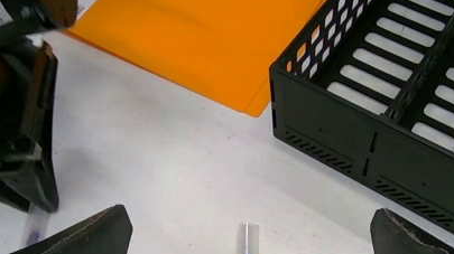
lateral correction for the orange folder near x=209, y=6: left
end effector tip to the blue pen near x=247, y=231 distance: 18.9 cm
range to the orange folder near x=209, y=6: 44.5 cm
